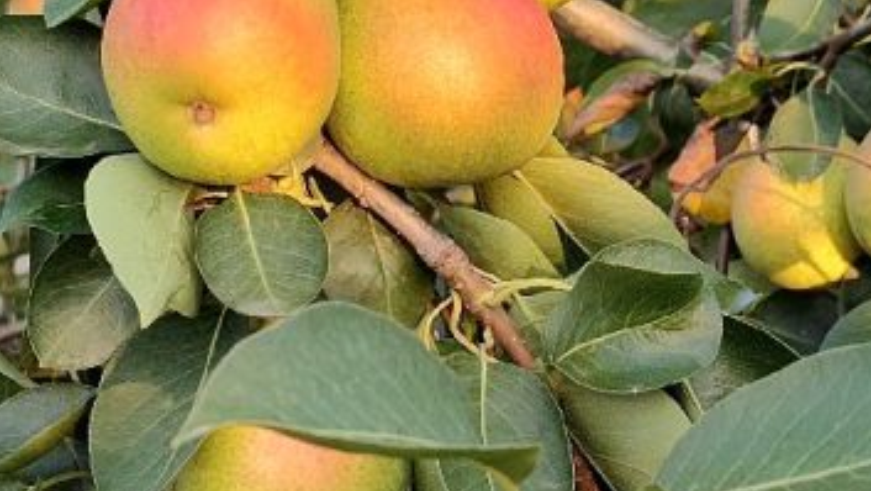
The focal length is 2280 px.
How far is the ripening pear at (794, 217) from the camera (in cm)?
111.0
